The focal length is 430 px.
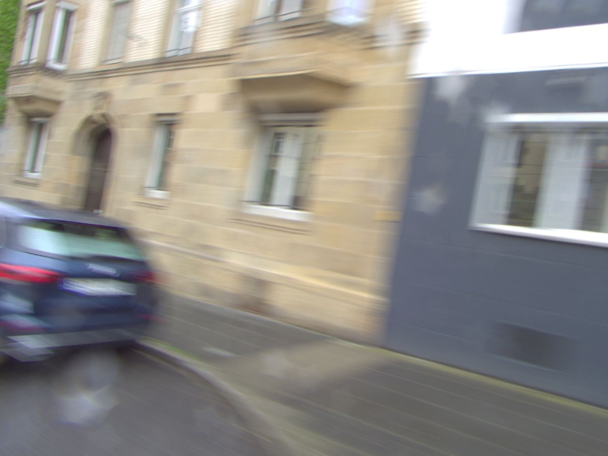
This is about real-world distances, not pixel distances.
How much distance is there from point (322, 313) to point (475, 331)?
8.20ft

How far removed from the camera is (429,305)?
19.9ft

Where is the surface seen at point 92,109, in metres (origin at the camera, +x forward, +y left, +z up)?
(12.59, 5.70, 3.08)

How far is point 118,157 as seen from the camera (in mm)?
11717

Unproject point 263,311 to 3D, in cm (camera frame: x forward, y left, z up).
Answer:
(799, 72, -147)

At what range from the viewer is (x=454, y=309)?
5862mm

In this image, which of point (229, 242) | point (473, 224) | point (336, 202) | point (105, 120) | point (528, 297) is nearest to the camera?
point (528, 297)

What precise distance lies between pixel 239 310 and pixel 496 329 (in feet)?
15.4

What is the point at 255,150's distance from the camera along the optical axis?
8.98 metres

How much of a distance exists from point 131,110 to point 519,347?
1048 centimetres

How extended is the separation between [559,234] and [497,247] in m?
0.77

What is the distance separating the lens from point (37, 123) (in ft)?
50.1

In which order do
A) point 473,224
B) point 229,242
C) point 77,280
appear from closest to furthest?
1. point 77,280
2. point 473,224
3. point 229,242

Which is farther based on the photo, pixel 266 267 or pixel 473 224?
pixel 266 267

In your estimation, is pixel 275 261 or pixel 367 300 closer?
pixel 367 300

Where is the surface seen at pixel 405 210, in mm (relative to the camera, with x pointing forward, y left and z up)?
(6542, -1549, 253)

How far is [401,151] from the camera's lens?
264 inches

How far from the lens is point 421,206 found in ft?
20.8

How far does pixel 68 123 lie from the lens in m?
13.6

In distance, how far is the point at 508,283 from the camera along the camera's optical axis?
17.9ft

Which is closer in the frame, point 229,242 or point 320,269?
point 320,269

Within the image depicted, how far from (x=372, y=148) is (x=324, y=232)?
5.10 ft

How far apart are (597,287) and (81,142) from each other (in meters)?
13.3
